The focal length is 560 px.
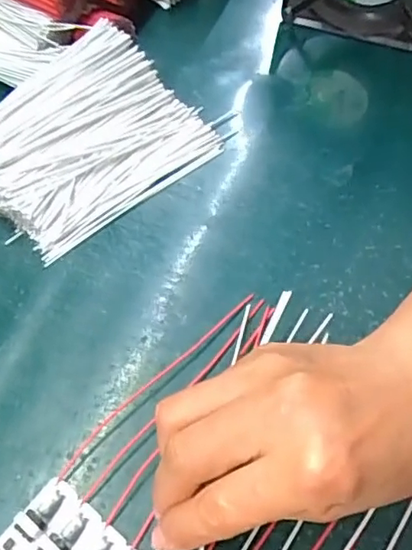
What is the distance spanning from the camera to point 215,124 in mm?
384

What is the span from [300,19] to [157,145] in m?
0.179

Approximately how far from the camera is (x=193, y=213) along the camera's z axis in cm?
34.8

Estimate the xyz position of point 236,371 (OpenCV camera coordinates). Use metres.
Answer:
(0.012, 0.038, 0.225)

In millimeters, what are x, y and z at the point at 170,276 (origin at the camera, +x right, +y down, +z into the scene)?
(-20, 1, 322)

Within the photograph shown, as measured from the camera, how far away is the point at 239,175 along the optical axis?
14.38 inches

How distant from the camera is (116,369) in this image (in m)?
0.290

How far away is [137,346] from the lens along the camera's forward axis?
0.299 metres

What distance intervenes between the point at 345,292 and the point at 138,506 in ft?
0.527

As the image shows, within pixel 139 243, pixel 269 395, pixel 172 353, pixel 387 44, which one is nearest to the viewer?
pixel 269 395

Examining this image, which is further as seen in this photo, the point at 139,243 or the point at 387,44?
the point at 387,44

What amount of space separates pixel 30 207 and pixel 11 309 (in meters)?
0.062

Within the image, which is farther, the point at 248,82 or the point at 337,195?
the point at 248,82

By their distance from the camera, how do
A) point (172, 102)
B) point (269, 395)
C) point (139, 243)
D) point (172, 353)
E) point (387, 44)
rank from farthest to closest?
1. point (387, 44)
2. point (172, 102)
3. point (139, 243)
4. point (172, 353)
5. point (269, 395)

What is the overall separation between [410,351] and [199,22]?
336 millimetres

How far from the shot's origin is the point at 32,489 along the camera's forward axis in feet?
0.845

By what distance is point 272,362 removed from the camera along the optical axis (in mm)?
220

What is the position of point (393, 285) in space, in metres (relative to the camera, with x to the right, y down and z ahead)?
(0.106, 0.006, 0.329)

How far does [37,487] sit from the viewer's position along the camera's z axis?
0.258 metres

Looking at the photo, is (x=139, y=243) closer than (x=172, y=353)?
No

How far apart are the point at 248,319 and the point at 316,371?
3.75 inches

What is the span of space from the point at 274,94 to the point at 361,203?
10.6 centimetres

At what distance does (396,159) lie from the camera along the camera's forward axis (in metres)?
0.387
